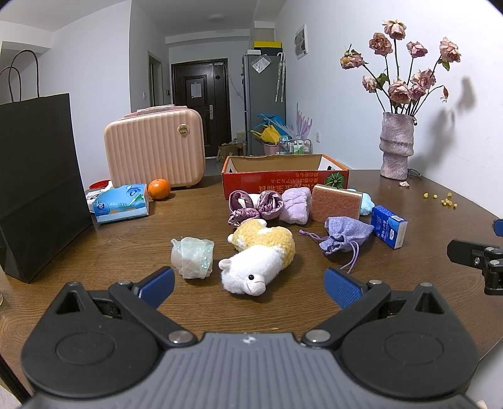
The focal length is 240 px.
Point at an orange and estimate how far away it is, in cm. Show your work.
Position in the image: (159, 189)
Opposite edges: (157, 178), (161, 200)
Apparent size = √((161 − 157)² + (200 − 178)²) = 22 px
Real size ≈ 6.1 cm
Distance from the camera = focal length × real size ÷ apparent size = 240 × 6.1 ÷ 22 = 66.5 cm
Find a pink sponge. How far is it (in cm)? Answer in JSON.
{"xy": [336, 204], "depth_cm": 43.7}
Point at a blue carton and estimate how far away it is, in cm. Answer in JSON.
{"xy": [388, 231], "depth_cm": 36.8}
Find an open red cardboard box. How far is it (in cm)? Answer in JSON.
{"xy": [284, 181], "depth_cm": 58.7}
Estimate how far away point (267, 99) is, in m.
3.021
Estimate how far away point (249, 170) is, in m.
0.807
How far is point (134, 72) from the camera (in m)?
2.405
